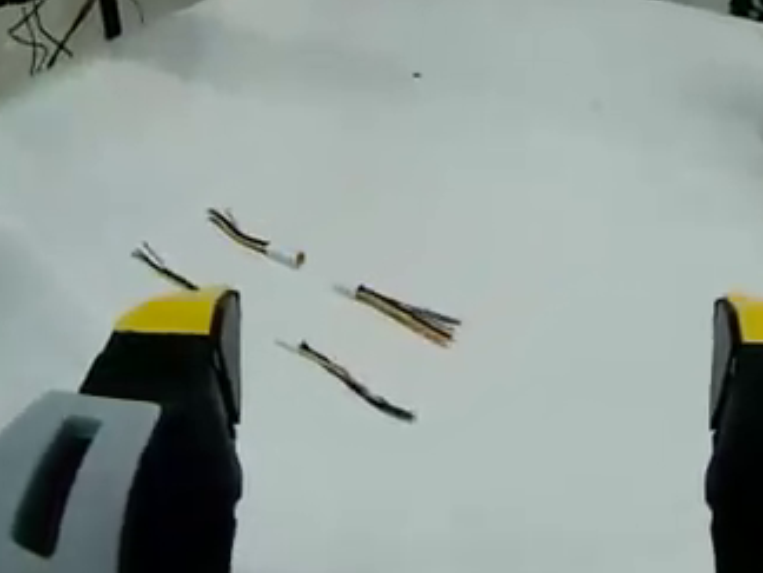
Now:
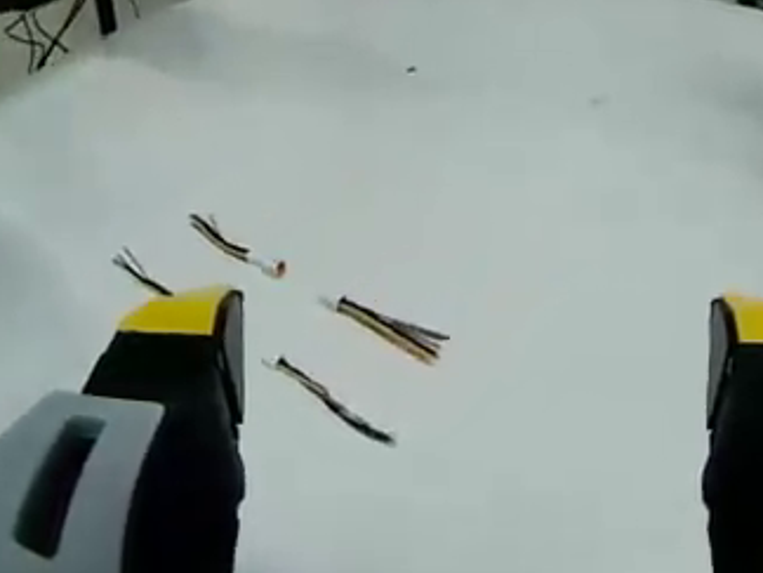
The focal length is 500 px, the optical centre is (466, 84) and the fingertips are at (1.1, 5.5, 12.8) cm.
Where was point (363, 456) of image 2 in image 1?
[382, 433]
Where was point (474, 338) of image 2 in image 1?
[485, 326]
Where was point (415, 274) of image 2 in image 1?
[428, 268]
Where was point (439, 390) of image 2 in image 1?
[455, 373]
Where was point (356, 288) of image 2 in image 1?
[372, 279]
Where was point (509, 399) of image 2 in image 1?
[521, 380]
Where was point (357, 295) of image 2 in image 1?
[373, 284]
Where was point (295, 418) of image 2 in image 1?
[315, 399]
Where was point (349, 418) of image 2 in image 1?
[370, 397]
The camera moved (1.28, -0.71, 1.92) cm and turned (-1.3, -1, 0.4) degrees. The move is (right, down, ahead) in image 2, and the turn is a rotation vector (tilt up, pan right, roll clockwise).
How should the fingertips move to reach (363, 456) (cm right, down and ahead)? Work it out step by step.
Same point in image 1: (382, 433)
Lens distortion: too large to triangulate
Depth by eye: about 18.5 cm
Right of the camera: about -4.9 cm
Down from the camera: about 17.6 cm
From the fingertips = (right, down, depth) - fingertips = (-4.9, 17.6, 18.5) - (1.1, 5.5, 12.8) = (-6.0, 12.1, 5.7) cm
Between the fingers? no
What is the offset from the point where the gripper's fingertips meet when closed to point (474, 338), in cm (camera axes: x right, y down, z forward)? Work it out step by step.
Same point in image 1: (485, 326)
Lens distortion: too large to triangulate
Depth by eye: about 25.6 cm
Right of the camera: about 0.4 cm
Down from the camera: about 14.3 cm
From the fingertips = (right, down, depth) - fingertips = (0.4, 14.3, 25.6) - (1.1, 5.5, 12.8) = (-0.7, 8.8, 12.8) cm
Between the fingers? no
